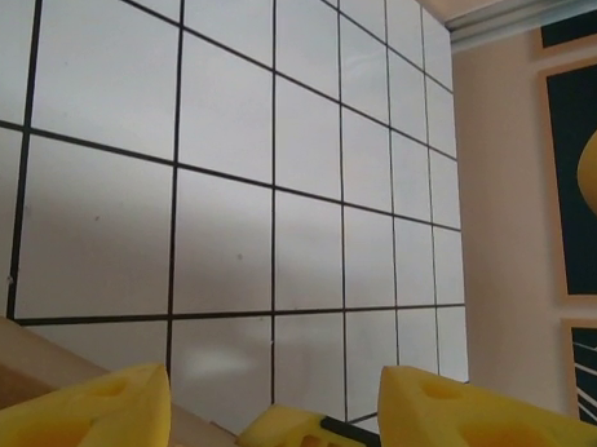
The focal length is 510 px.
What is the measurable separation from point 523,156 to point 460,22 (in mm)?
231

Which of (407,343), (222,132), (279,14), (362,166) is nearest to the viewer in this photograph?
(222,132)

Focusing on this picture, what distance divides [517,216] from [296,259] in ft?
1.451

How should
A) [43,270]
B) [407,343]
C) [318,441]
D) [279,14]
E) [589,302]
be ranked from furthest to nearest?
1. [589,302]
2. [407,343]
3. [279,14]
4. [43,270]
5. [318,441]

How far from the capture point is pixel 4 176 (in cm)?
24.9

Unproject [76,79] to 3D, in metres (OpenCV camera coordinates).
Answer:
(-0.128, -0.083, 0.284)

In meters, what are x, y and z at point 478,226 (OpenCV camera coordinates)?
(0.260, 0.004, 0.758)

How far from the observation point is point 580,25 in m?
0.722

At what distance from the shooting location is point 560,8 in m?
0.725

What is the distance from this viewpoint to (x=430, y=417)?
0.073m

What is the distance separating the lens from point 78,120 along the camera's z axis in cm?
28.3

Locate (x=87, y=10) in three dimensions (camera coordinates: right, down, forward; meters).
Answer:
(-0.126, -0.127, 0.292)

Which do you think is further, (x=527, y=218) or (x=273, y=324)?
(x=527, y=218)

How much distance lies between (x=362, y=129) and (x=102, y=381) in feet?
1.570

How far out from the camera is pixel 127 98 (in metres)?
0.311

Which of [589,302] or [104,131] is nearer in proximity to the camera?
[104,131]

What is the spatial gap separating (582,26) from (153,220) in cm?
68.7

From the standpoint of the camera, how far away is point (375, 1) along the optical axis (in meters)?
0.582

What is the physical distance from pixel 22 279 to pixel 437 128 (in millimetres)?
568

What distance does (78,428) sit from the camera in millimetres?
70

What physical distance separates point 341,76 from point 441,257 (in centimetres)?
27.7

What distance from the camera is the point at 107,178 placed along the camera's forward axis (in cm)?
29.6

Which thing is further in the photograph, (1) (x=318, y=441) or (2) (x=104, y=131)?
(2) (x=104, y=131)
